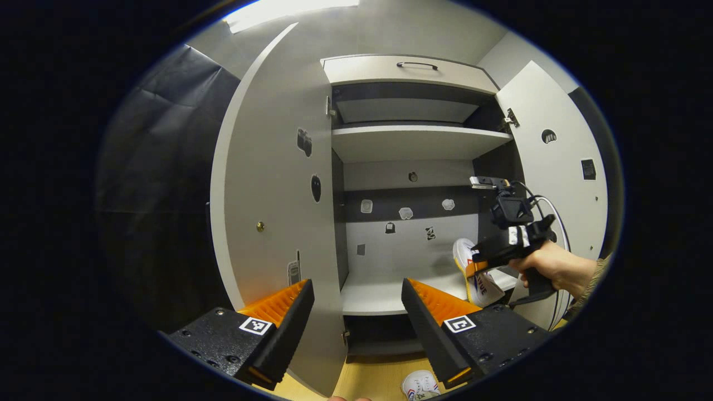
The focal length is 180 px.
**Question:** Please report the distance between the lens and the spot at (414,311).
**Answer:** 101 mm

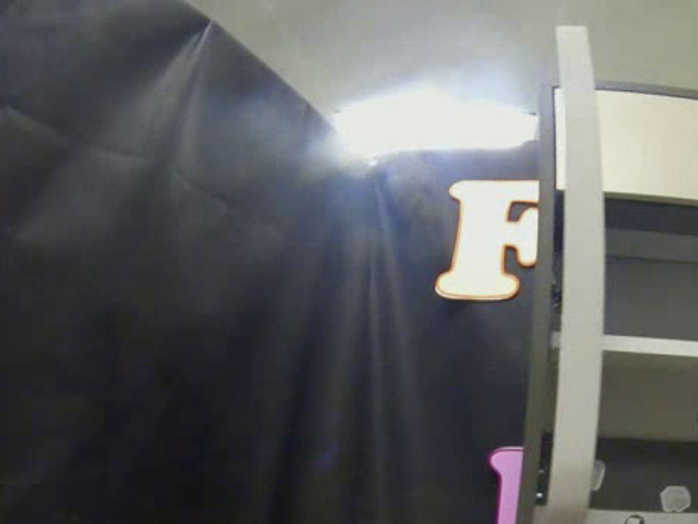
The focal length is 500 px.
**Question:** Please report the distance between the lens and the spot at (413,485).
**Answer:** 880 mm

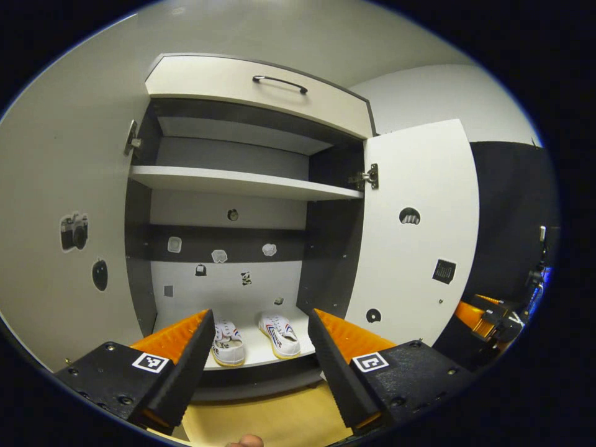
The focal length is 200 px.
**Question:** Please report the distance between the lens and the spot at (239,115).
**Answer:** 336 mm

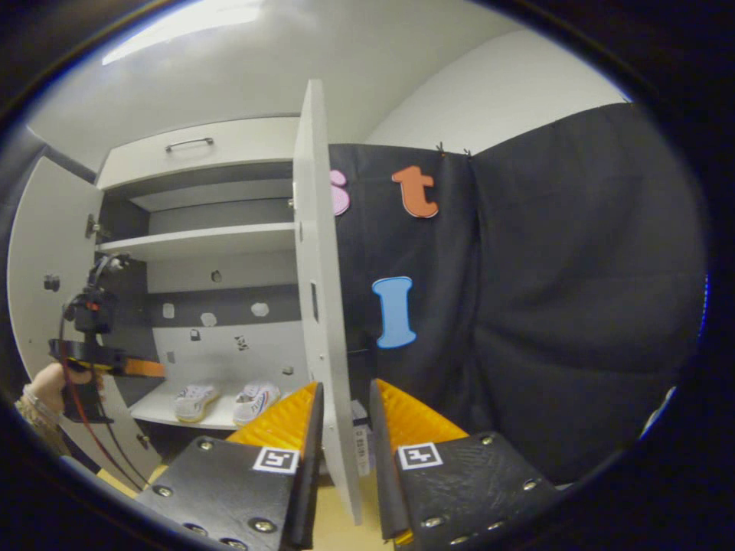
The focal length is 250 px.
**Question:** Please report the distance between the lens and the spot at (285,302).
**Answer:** 718 mm

